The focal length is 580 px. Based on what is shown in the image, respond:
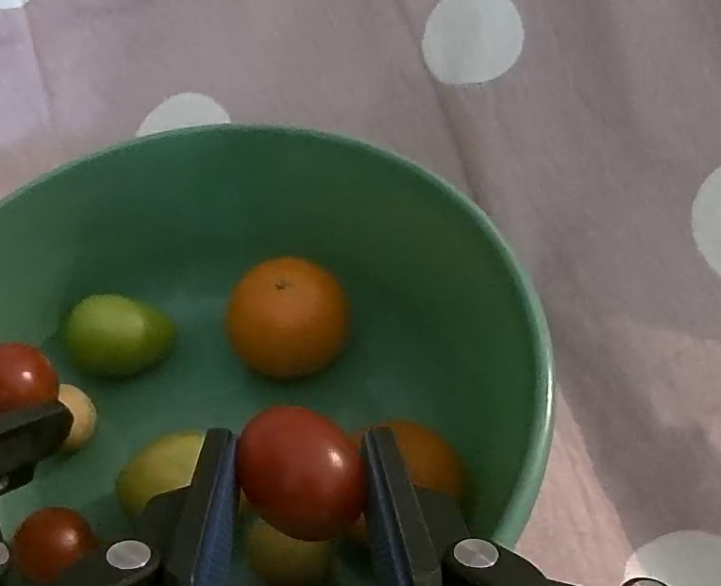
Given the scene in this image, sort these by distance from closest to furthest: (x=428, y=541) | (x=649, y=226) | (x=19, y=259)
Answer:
1. (x=428, y=541)
2. (x=19, y=259)
3. (x=649, y=226)

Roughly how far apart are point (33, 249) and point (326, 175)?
118mm

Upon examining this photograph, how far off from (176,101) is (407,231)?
0.25m

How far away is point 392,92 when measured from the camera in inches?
13.39

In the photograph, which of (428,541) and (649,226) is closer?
(428,541)

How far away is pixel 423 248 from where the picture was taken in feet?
0.62

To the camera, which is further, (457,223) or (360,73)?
(360,73)

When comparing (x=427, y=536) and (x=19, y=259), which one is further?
(x=19, y=259)

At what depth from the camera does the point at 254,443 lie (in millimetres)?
111

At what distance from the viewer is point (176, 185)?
8.56 inches

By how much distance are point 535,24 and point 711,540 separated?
10.92 inches

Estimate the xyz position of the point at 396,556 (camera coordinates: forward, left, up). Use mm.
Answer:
(81, -6, -39)

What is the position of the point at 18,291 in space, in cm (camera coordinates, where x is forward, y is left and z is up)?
(20.2, 13.4, 0.1)

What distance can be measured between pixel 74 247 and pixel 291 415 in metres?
0.15

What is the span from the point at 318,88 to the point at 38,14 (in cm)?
19.8

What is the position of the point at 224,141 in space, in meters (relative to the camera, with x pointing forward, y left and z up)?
(0.209, 0.050, 0.057)

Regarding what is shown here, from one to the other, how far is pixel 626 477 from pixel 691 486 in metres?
0.03

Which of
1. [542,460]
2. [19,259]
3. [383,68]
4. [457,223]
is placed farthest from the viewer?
[383,68]

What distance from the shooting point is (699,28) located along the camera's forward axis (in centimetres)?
26.1

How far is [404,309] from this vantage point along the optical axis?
20.2 centimetres

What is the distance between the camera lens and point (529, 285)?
5.68 inches

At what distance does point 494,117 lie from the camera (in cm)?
30.8

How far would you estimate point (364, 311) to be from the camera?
0.21 metres
